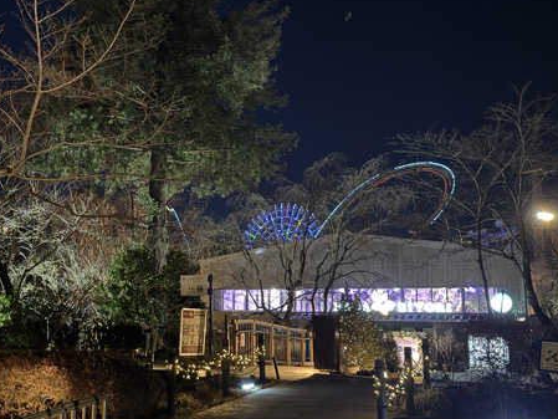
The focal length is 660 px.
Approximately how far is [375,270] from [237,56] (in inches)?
739

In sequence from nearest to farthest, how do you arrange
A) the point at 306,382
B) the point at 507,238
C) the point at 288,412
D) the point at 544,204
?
the point at 288,412
the point at 306,382
the point at 544,204
the point at 507,238

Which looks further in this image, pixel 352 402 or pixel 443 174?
pixel 443 174

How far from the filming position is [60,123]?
55.6 feet

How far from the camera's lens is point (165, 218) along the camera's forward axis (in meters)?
19.3

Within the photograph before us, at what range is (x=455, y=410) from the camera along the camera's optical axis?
42.0ft

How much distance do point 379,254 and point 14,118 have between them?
23160mm

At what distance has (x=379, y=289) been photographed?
35.1m

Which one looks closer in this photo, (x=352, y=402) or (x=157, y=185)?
(x=352, y=402)

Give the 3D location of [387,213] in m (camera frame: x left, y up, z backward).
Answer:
(-5.43, -0.20, -34.42)

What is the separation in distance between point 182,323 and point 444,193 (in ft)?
66.9

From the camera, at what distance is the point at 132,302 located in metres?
14.7

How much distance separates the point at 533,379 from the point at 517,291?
780 inches

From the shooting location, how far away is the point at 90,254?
73.0ft

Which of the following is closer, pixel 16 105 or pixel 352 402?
pixel 352 402

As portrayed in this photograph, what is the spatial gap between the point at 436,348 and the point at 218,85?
35.7 feet

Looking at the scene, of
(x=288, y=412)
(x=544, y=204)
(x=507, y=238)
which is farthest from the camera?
(x=507, y=238)

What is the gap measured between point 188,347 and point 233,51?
931cm

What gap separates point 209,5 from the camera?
19647mm

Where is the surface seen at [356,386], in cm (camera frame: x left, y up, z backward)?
(-182, -423, -1598)

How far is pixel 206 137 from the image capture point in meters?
18.8

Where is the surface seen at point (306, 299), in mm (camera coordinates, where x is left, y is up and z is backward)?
(-1355, -4600, -34126)

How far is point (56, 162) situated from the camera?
1817 centimetres
